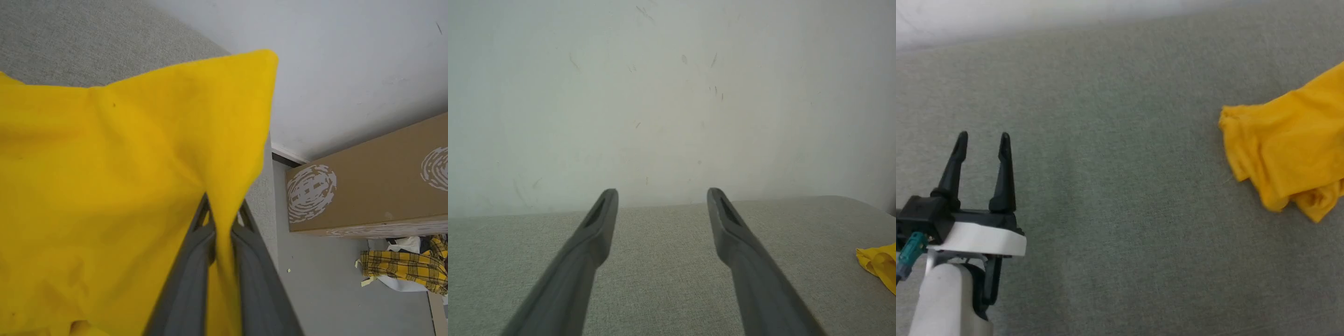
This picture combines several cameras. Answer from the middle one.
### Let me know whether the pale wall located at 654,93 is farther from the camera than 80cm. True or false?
False

